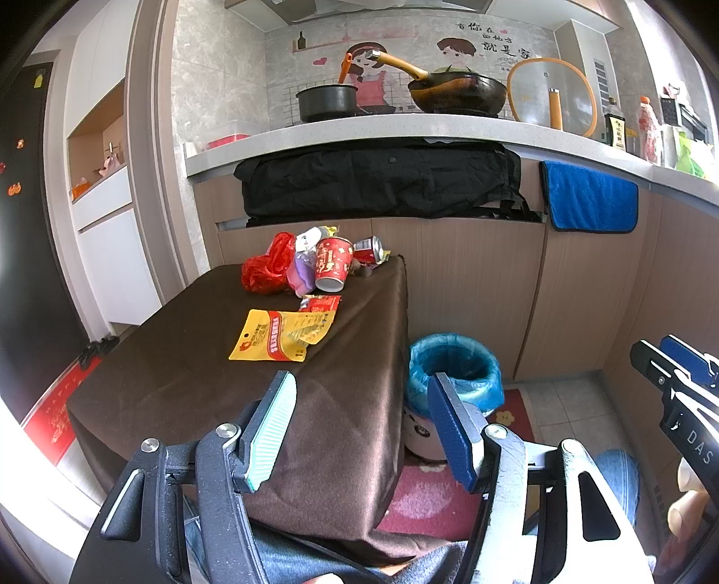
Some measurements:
Question: Determine whether pixel (381, 323) or pixel (123, 276) is closer to the camera.
Answer: pixel (381, 323)

Question: Compare the depth of pixel (524, 136) and pixel (343, 347). Which is farther?
Answer: pixel (524, 136)

Question: I need to know: is pixel (370, 154) over 90 cm from the camera?
Answer: no

Question: Depth of pixel (264, 160) from the viewer?
Answer: 57.6 cm

Question: What's the depth to pixel (135, 214)?
Answer: 56.3 cm

Question: Between pixel (370, 154) and pixel (123, 276), what's the distance?
Answer: 100.3 cm

